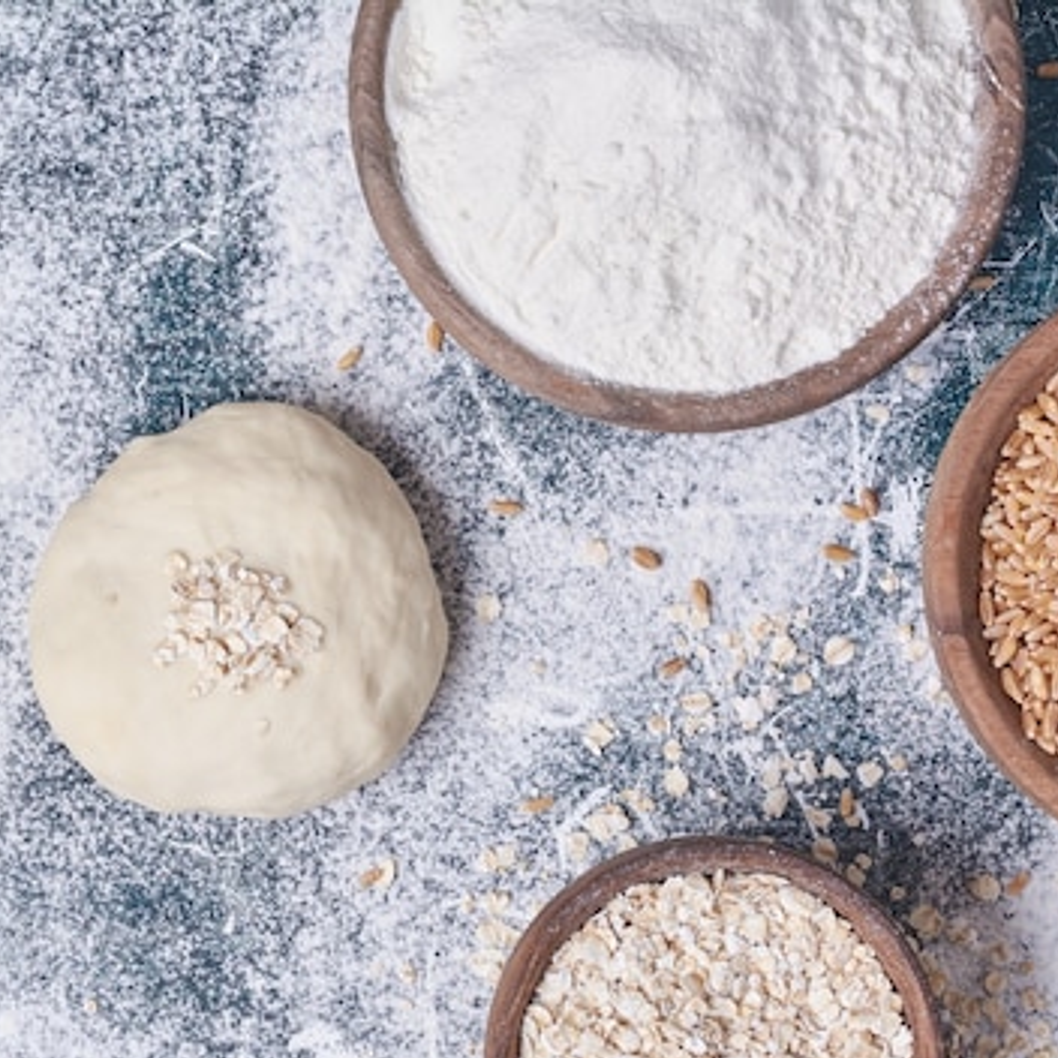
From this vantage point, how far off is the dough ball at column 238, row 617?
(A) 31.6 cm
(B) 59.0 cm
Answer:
B
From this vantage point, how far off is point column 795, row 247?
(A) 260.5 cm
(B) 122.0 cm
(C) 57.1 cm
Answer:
C
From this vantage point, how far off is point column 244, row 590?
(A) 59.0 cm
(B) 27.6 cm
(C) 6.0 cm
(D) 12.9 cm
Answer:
A
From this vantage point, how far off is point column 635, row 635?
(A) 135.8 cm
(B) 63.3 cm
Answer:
B
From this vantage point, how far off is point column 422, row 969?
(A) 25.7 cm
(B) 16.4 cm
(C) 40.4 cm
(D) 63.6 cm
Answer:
D
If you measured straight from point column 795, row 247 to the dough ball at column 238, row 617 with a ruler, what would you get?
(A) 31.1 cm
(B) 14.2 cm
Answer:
B
